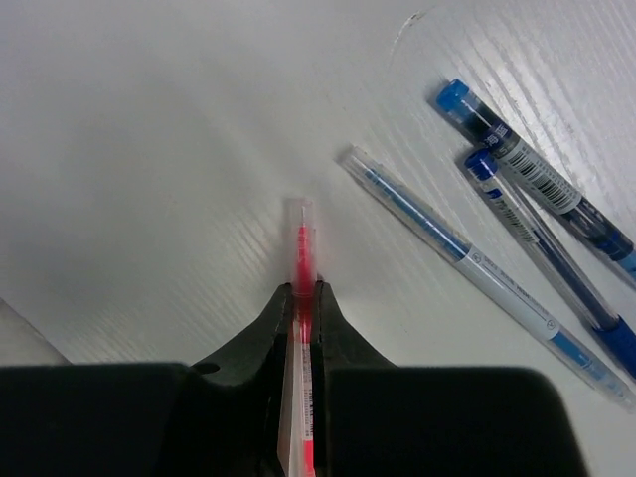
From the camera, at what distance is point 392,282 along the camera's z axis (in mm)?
146

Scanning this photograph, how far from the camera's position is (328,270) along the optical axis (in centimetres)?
14.5

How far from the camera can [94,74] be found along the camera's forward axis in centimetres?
12.5

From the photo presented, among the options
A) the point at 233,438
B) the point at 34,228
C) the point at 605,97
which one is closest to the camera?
the point at 233,438

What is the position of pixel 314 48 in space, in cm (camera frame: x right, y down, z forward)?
(-0.2, -6.0, 12.0)

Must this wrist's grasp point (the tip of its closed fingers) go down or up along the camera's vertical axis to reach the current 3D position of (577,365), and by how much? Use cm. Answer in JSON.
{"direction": "down", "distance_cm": 3.0}

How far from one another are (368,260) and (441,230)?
0.092 feet

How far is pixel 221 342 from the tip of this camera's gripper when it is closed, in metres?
0.041

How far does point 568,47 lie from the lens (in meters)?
0.118

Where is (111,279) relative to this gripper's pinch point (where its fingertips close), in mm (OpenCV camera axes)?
(-74, -5, 0)

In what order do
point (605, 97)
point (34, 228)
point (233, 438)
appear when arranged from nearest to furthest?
1. point (233, 438)
2. point (605, 97)
3. point (34, 228)

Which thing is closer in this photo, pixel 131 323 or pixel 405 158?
pixel 405 158

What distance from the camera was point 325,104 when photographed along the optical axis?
0.126 meters

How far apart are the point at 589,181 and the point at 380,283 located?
79mm

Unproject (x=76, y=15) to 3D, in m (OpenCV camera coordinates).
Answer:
(-0.075, -0.070, 0.120)

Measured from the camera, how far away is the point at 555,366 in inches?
6.13

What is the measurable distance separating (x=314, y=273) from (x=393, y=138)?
0.054m

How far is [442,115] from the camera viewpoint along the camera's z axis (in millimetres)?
125

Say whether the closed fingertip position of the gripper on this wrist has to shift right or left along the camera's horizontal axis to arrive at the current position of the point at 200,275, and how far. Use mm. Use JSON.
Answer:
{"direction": "left", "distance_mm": 40}

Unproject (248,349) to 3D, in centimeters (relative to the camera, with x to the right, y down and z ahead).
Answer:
(-1.6, 2.4, 8.7)

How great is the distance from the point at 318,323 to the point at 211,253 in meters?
0.059

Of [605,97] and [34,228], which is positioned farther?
[34,228]

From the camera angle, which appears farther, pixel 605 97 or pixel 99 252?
pixel 99 252

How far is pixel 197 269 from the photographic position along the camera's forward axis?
0.147 m

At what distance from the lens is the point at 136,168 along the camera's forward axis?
0.135 meters

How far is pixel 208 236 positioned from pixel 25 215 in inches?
2.66

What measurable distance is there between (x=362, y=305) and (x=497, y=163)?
0.069 meters
